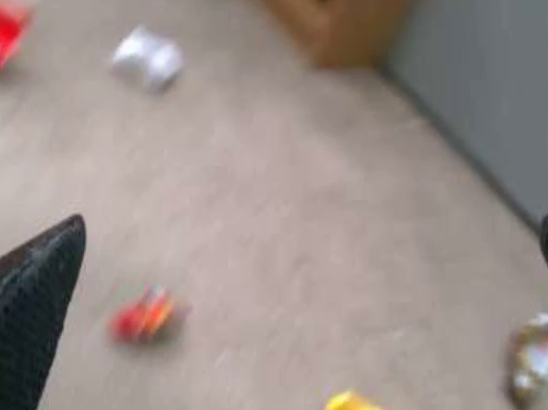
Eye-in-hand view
### Report the depth value at the surface at x=200, y=44.
(1) 164.4 centimetres
(2) 77.7 centimetres
2

### Please identify which of the surface at x=179, y=261 and the surface at x=415, y=334 is nearest the camera.
(1) the surface at x=179, y=261
(2) the surface at x=415, y=334
1

### depth of the surface at x=468, y=369
(1) 183.9 centimetres
(2) 61.5 centimetres
(3) 106.3 centimetres
2

### Has the surface at x=50, y=188 got more than 21 centimetres of space between it and the camera?
(1) No
(2) Yes
2

